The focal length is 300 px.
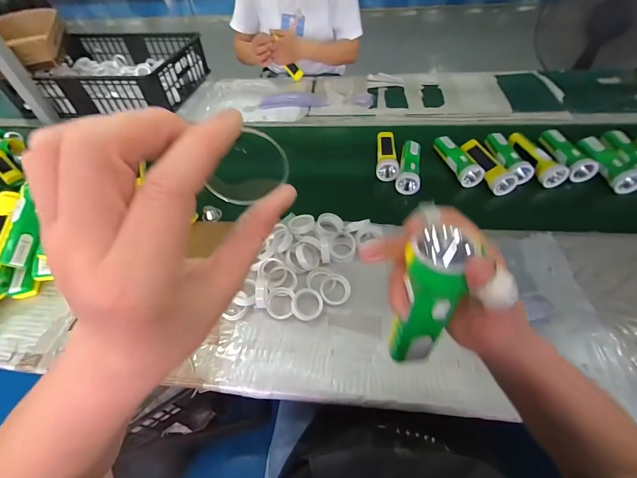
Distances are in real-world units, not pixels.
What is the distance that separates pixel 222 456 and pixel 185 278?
1.054 metres

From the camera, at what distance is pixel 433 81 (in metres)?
1.056

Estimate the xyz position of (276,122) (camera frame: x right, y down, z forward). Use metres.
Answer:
(-0.133, -0.367, 0.954)

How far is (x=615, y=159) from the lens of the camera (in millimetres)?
694

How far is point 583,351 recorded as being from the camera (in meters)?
0.458

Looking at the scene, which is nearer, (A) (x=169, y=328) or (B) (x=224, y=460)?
(A) (x=169, y=328)

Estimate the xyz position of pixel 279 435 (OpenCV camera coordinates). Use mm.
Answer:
(-72, 360, 556)

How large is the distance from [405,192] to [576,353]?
416 mm

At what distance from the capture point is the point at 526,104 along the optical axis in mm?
1002

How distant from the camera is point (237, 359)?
0.485 m

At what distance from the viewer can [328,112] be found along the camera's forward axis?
943 mm

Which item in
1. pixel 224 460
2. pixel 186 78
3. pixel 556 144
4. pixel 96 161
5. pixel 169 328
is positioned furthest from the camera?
pixel 186 78

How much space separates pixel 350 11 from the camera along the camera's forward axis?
1.043 meters

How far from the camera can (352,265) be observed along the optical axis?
579 mm

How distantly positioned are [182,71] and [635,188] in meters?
1.301

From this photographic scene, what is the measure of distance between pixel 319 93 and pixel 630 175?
82.9 centimetres

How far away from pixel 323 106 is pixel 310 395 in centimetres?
83.1

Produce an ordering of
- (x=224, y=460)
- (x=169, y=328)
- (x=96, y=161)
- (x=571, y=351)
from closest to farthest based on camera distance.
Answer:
(x=96, y=161), (x=169, y=328), (x=571, y=351), (x=224, y=460)

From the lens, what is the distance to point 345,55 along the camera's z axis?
110.3 centimetres

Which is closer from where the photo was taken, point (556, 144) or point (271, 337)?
point (271, 337)

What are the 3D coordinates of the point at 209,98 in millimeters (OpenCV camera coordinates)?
(-383, -492, 1065)

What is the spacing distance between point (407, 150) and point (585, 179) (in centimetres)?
39.7

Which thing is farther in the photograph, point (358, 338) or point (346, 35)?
point (346, 35)
